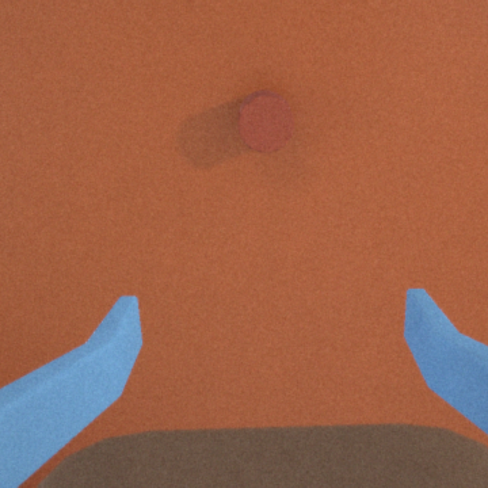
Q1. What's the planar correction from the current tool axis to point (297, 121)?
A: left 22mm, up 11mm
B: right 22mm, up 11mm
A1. B

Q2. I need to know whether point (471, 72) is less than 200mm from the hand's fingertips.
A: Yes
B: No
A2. B

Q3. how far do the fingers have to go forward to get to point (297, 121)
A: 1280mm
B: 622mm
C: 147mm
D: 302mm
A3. D

